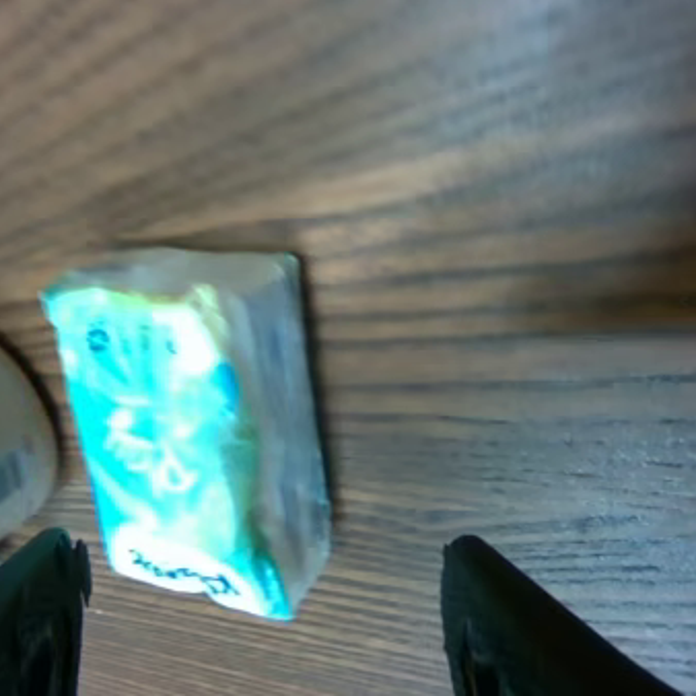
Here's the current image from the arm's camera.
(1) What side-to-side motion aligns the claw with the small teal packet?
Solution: Just about 1.6 cm to the left.
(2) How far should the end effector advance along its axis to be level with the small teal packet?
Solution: Looks like 3.2 cm.
